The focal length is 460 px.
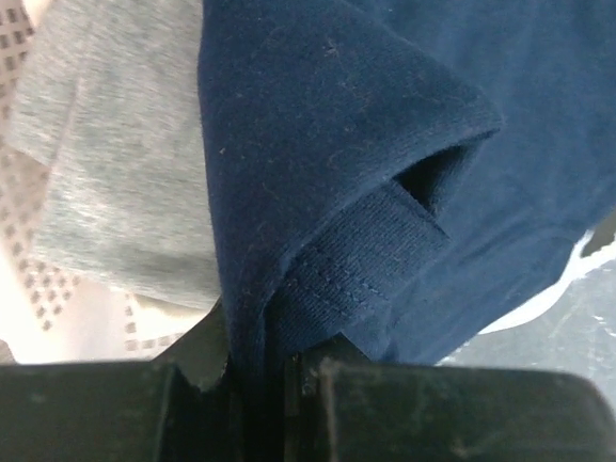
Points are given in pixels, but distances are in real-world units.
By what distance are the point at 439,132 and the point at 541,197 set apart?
0.576ft

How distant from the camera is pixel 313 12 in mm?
110

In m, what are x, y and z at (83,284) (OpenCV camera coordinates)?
(-0.143, 0.034, 0.283)

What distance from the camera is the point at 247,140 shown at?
95mm

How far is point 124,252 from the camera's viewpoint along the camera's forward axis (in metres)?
0.218

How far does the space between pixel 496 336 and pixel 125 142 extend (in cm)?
44.4

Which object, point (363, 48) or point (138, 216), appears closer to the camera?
point (363, 48)

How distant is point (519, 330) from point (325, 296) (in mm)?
483

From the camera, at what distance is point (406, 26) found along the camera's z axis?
18.5cm

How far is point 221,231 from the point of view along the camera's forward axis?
8.9 cm

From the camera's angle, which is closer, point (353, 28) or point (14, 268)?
point (353, 28)

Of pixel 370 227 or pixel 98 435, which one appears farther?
pixel 370 227

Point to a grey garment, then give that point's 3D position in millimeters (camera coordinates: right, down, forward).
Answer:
(109,161), at (-87, -30, 195)

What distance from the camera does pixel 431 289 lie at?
0.771ft

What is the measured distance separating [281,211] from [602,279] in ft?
1.739

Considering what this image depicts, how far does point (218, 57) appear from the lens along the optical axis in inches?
4.43

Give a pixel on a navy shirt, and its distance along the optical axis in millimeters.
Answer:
(461, 97), 95 millimeters

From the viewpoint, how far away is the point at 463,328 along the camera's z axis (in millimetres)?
274

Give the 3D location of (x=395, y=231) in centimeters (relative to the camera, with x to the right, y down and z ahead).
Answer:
(1.8, 0.0, 9.7)
